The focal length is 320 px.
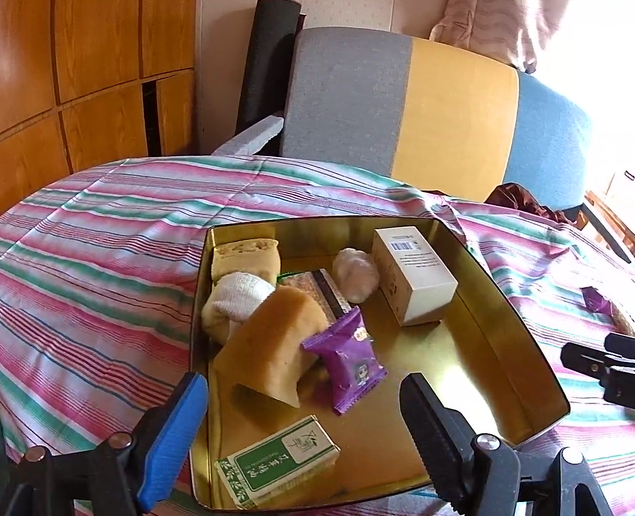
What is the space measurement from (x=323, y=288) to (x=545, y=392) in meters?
0.23

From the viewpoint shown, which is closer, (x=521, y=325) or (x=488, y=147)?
(x=521, y=325)

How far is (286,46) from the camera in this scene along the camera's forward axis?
3.165 feet

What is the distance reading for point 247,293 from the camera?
0.26m

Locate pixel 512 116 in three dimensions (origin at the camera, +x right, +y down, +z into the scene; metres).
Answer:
(0.647, -0.484, 0.840)

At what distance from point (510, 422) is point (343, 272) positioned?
8.74 inches

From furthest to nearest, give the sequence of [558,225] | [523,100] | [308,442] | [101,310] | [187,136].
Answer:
[187,136], [523,100], [558,225], [101,310], [308,442]

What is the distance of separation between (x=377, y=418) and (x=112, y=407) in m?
0.21

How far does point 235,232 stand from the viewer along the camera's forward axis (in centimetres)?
33.8

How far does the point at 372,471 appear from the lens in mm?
186

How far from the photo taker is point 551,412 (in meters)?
0.19

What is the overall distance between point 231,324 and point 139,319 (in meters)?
0.12

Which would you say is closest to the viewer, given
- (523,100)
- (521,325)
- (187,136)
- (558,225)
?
(521,325)

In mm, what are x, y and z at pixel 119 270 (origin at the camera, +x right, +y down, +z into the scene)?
(-238, 11, 331)

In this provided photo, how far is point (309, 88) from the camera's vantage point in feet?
3.12

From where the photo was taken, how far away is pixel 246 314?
24.2 cm

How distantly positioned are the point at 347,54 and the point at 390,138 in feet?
1.04

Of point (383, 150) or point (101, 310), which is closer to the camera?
point (101, 310)

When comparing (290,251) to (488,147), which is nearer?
(290,251)

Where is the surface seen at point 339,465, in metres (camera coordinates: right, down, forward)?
(0.017, 0.144, 0.188)

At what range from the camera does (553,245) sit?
1.516 ft

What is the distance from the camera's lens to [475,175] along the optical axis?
3.108 feet

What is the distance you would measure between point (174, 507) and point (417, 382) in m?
0.18
